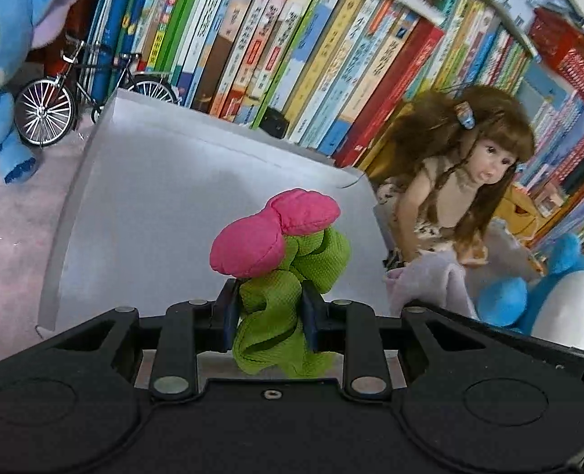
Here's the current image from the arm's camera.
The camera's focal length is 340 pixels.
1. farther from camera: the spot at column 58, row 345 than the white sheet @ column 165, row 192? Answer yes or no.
No.
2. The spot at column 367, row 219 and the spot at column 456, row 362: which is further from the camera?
The spot at column 367, row 219.
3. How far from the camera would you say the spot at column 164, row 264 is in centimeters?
23.8 centimetres.
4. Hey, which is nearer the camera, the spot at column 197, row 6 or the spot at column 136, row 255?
The spot at column 136, row 255.
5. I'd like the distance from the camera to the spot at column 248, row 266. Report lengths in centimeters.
13.1 centimetres.
